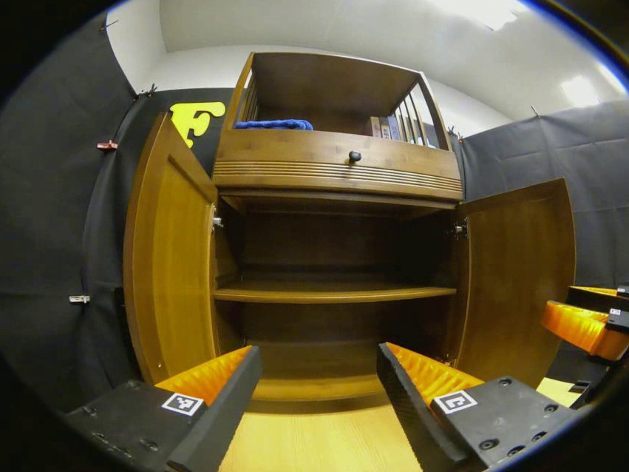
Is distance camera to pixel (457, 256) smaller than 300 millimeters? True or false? false
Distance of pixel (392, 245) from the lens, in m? Roughly 0.854 meters.
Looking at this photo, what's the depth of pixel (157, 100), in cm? It's 82.1 centimeters away.
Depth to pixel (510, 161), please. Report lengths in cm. 93.0 centimeters from the camera.
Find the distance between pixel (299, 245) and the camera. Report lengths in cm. 82.5 centimeters from the camera.
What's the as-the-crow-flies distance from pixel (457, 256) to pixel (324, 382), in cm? Looks like 50.9 centimeters.
